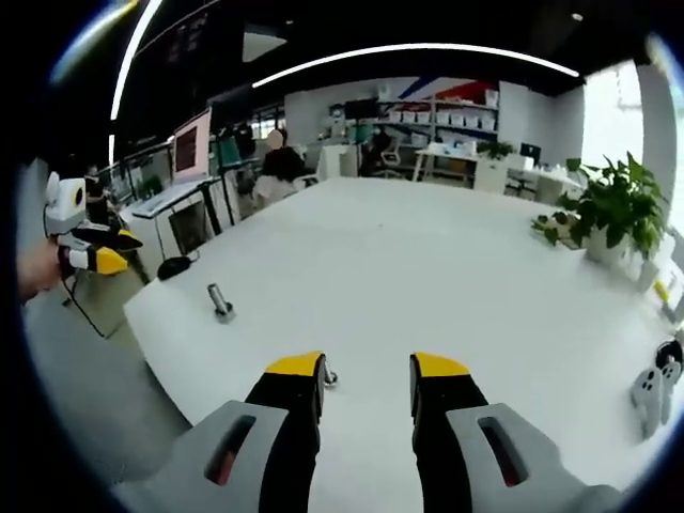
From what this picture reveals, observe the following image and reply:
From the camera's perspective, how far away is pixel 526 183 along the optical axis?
3.237 metres

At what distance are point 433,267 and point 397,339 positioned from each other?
196mm

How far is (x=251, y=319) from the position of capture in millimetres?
334

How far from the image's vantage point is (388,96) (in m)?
4.753

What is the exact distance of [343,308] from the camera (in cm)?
35.4

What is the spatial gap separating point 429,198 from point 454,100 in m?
5.127

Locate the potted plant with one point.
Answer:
(615, 203)

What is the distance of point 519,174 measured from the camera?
10.755 feet

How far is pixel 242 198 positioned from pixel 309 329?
290.4 centimetres

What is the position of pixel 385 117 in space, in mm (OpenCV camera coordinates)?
(704, -3516, 4986)

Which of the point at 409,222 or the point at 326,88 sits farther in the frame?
the point at 326,88

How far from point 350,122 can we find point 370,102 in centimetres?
111.2

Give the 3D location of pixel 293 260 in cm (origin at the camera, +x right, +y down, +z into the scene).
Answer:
(-14.2, 1.2, 48.9)

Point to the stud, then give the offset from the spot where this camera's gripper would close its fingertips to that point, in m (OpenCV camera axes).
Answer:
(219,304), offset (-0.235, 0.025, 0.184)

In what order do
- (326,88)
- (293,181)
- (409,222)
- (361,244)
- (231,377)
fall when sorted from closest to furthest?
(231,377) → (361,244) → (409,222) → (293,181) → (326,88)

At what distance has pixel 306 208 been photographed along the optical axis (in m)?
0.788

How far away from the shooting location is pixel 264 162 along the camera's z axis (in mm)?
2300

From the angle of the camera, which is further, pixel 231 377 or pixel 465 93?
pixel 465 93

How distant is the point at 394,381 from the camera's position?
9.39 inches

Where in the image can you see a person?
(282, 160)
